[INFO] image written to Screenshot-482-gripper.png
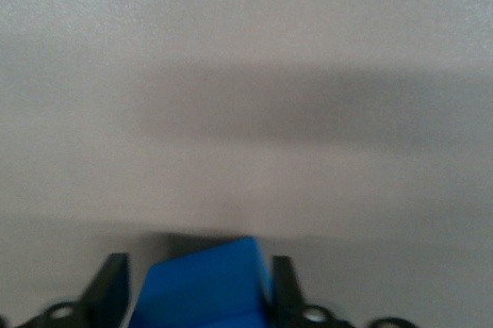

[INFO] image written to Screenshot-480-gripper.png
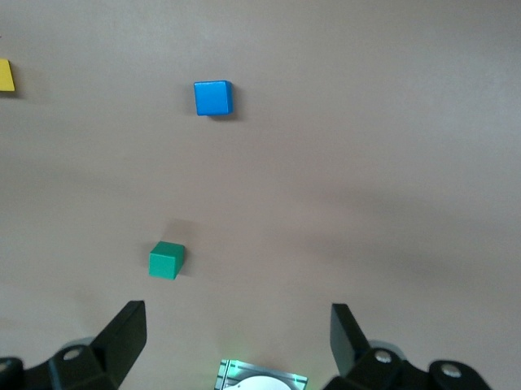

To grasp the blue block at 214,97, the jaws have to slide left.
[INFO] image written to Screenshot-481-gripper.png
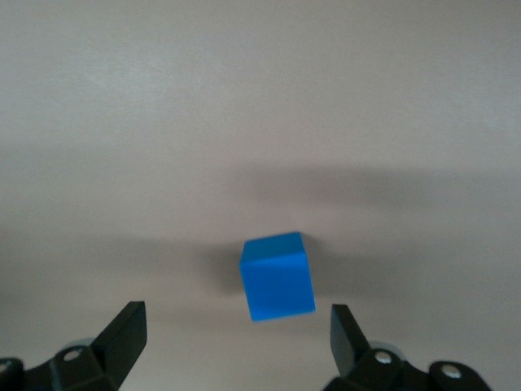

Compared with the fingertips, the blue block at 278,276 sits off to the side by 2.3 cm right.
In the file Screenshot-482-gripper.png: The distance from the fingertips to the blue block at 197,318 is 3.0 cm.
